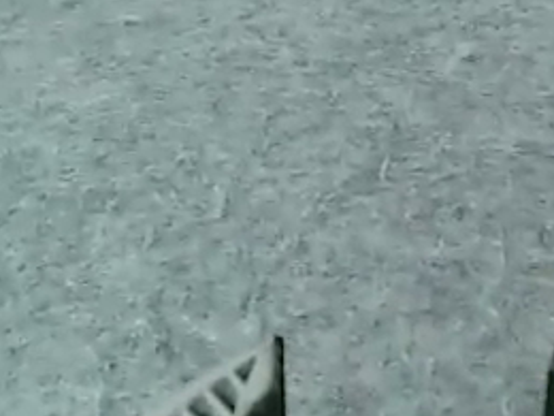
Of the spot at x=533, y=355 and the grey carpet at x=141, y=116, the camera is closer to the spot at x=533, y=355.
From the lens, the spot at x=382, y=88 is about forty-two centimetres away.
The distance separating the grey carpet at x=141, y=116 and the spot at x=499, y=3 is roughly eighteen centimetres.
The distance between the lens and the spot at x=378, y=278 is thirty-four centimetres.
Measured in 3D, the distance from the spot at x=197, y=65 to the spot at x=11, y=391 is eighteen centimetres.
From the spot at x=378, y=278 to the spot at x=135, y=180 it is eleven centimetres.
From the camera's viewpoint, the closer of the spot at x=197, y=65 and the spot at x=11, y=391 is the spot at x=11, y=391.
